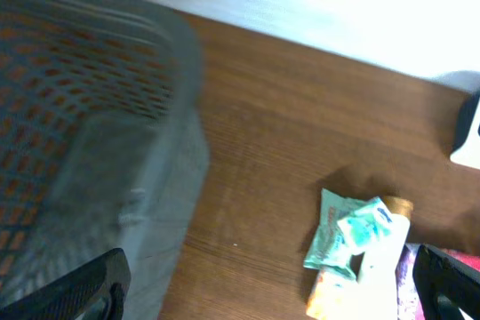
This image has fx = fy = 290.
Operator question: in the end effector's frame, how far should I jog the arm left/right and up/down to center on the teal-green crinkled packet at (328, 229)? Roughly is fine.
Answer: Right: 8cm, down: 22cm.
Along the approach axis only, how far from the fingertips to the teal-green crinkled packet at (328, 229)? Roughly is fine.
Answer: About 28cm.
